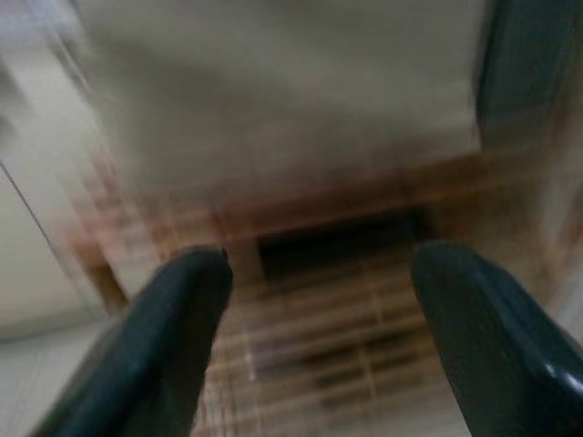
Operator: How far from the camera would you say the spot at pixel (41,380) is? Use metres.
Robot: 0.873
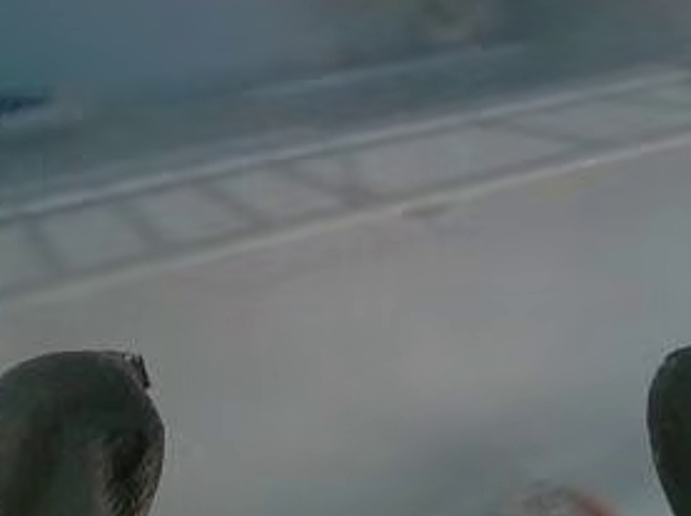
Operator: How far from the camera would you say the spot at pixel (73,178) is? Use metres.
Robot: 0.379
